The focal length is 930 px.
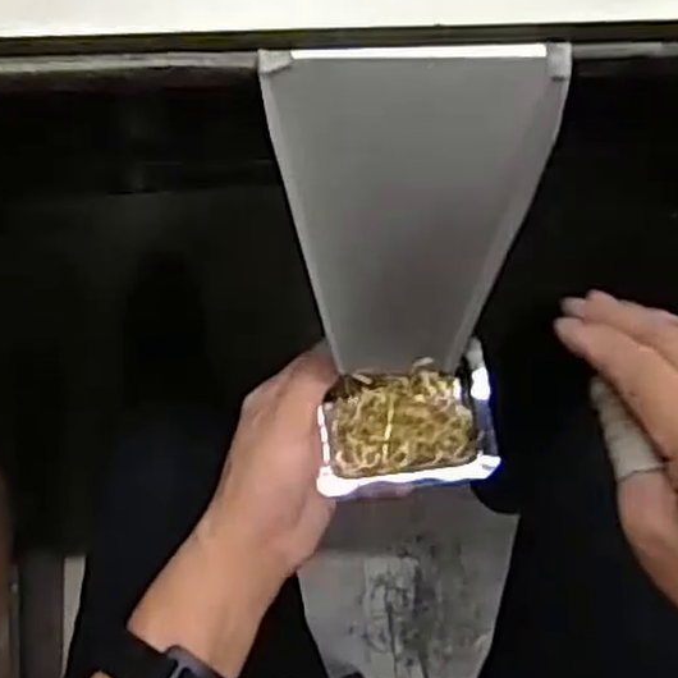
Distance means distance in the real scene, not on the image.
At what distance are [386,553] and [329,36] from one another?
2.589 ft

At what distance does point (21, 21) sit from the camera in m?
0.36

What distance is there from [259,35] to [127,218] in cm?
66.5

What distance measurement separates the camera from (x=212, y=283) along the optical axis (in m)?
1.01

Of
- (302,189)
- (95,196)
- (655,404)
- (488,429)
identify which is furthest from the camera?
(95,196)

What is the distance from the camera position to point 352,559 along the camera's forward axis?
41.55 inches

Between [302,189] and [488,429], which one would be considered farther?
[488,429]

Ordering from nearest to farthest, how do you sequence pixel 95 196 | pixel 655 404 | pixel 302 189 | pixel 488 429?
pixel 655 404, pixel 302 189, pixel 488 429, pixel 95 196

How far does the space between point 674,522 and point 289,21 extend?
230mm

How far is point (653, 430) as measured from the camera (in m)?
0.33

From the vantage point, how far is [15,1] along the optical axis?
1.168 feet

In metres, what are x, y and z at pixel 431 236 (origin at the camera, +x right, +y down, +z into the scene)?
(0.042, -0.047, 0.435)

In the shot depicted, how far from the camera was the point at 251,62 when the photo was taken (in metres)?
0.36

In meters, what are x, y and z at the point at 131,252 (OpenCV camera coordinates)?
(-0.223, -0.092, 0.997)

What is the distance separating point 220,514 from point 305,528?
4.6 cm

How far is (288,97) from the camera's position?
0.38 metres

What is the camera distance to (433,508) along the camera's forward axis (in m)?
1.08

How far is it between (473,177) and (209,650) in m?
0.24

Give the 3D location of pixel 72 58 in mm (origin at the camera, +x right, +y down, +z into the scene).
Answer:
(-103, -108, 362)

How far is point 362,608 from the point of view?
1.04 meters

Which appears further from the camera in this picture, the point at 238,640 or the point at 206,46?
the point at 238,640

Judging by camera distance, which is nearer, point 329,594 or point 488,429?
point 488,429

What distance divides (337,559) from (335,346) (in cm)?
64.7
